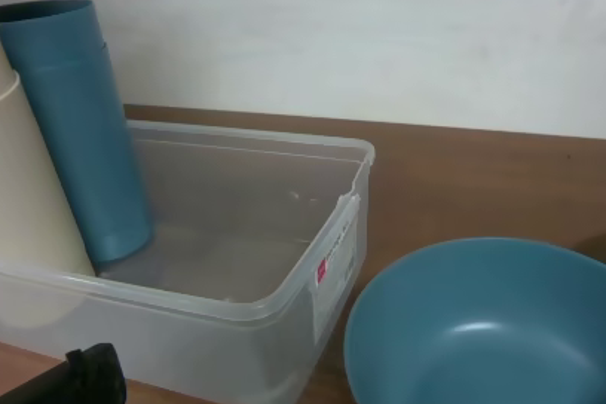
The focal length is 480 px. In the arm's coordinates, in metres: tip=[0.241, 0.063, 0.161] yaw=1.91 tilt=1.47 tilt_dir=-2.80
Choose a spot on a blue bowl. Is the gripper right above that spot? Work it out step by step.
Blue bowl: pixel (508, 360)
Spot straight below the gripper: below the picture
Error right in the picture ≈ 0.085 m
Error up in the picture ≈ 0.139 m
Picture right, in the arm's axes = (cos(yaw), sin(yaw)) = (cos(1.91), sin(1.91)) = (-0.333, 0.943)
Picture up, in the arm's axes = (-sin(yaw), cos(yaw)) = (-0.943, -0.333)
Move = error right × picture right + error up × picture up = 0.085 × (-0.333, 0.943) + 0.139 × (-0.943, -0.333) = (-0.159, 0.034) m
Goal = tip + move = (0.241, 0.063) + (-0.159, 0.034) = (0.082, 0.097) m
Distance to move = √((-0.159)² + 0.034²) = 0.163 m
Lined up (within 0.02 m)? 0.163 ≥ 0.02, so no
